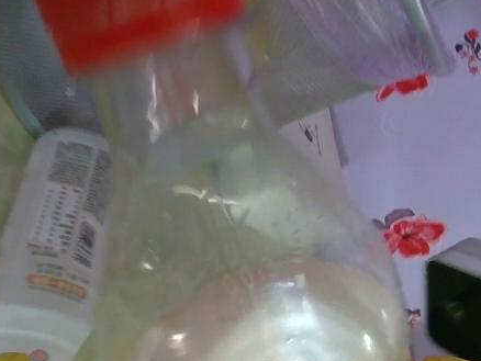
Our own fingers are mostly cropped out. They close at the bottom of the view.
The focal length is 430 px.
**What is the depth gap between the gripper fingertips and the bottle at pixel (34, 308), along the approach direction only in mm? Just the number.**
107

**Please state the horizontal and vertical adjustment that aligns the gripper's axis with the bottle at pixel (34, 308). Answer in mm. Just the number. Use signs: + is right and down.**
-103, 85

